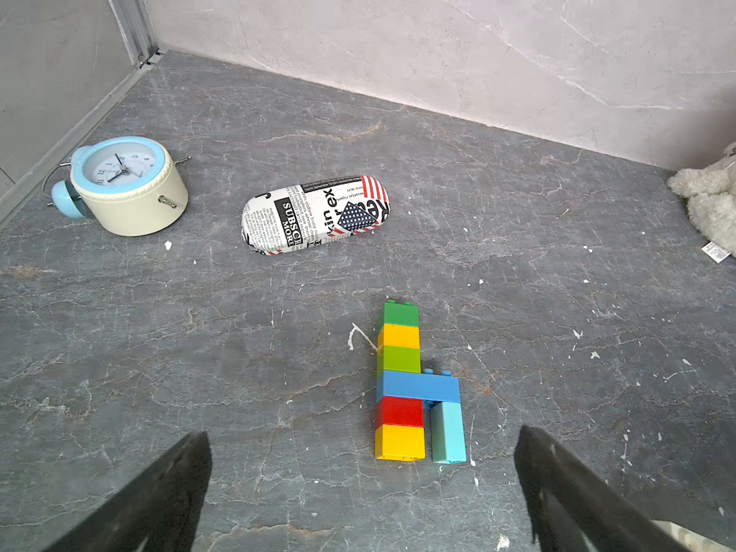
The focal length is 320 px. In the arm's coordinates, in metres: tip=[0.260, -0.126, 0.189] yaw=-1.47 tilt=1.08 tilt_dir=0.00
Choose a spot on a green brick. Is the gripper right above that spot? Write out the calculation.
Green brick: at (397, 359)
Spot straight below the gripper: (320, 485)
Gap right in the image ≈ 0.055 m
Gap up in the image ≈ 0.083 m
Image right, in the arm's axes = (cos(yaw), sin(yaw)) = (cos(-1.47), sin(-1.47)) = (0.101, -0.995)
Image up, in the arm's axes = (-sin(yaw), cos(yaw)) = (0.995, 0.101)
Move = gap right * image right + gap up * image up = 0.055 * (0.101, -0.995) + 0.083 * (0.995, 0.101) = (0.088, -0.046) m
New position = tip + move = (0.260, -0.126) + (0.088, -0.046) = (0.348, -0.172) m
Length of the move = sqrt(0.088^2 + (-0.046)^2) = 0.099 m
Lined up (within 0.02 m)? 0.099 >= 0.02, so no
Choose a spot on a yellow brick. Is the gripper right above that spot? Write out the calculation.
Yellow brick: at (397, 440)
Spot straight below the gripper: (320, 485)
Gap right in the image ≈ 0.052 m
Gap up in the image ≈ 0.025 m
Image right, in the arm's axes = (cos(yaw), sin(yaw)) = (cos(-1.47), sin(-1.47)) = (0.101, -0.995)
Image up, in the arm's axes = (-sin(yaw), cos(yaw)) = (0.995, 0.101)
Move = gap right * image right + gap up * image up = 0.052 * (0.101, -0.995) + 0.025 * (0.995, 0.101) = (0.030, -0.049) m
New position = tip + move = (0.260, -0.126) + (0.030, -0.049) = (0.290, -0.175) m
Length of the move = sqrt(0.030^2 + (-0.049)^2) = 0.057 m
Lined up (within 0.02 m)? 0.057 >= 0.02, so no
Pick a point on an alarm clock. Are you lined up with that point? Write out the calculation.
Alarm clock: at (125, 181)
Spot straight below the gripper: (320, 485)
Gap right in the image ≈ -0.202 m
Gap up in the image ≈ 0.219 m
Image right, in the arm's axes = (cos(yaw), sin(yaw)) = (cos(-1.47), sin(-1.47)) = (0.101, -0.995)
Image up, in the arm's axes = (-sin(yaw), cos(yaw)) = (0.995, 0.101)
Move = gap right * image right + gap up * image up = -0.202 * (0.101, -0.995) + 0.219 * (0.995, 0.101) = (0.198, 0.223) m
New position = tip + move = (0.260, -0.126) + (0.198, 0.223) = (0.458, 0.097) m
Length of the move = sqrt(0.198^2 + 0.223^2) = 0.298 m
Lined up (within 0.02 m)? 0.298 >= 0.02, so no
